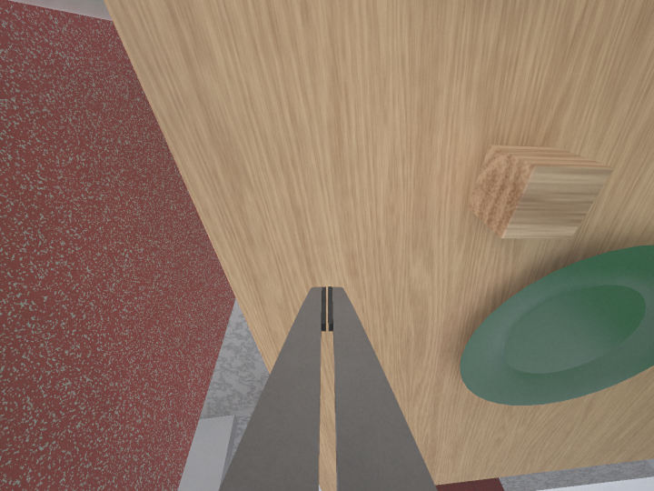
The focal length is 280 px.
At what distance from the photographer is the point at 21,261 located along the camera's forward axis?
1.145ft

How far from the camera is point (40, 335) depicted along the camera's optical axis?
358 millimetres

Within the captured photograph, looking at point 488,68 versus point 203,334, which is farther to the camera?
point 203,334

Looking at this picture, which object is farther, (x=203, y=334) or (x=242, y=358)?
(x=242, y=358)

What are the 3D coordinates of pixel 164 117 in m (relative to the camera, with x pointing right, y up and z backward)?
(-0.090, 0.071, -0.156)

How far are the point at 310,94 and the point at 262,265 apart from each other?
12.3 cm

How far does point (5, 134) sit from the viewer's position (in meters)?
0.353

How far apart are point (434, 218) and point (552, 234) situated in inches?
2.65

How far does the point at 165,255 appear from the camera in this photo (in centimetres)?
64.5

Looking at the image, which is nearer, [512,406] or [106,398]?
[512,406]

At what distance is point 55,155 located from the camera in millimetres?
415

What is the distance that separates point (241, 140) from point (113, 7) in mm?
77

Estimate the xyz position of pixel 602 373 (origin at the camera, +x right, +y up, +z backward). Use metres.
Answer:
(0.304, -0.141, -0.310)

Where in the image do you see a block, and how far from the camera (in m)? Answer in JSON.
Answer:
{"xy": [536, 191], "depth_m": 0.146}

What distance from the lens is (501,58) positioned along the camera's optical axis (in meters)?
0.149

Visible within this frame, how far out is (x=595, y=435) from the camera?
426mm

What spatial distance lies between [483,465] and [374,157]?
22.17 inches

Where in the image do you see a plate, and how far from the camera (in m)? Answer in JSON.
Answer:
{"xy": [567, 333], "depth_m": 0.277}

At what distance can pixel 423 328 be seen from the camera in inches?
10.53
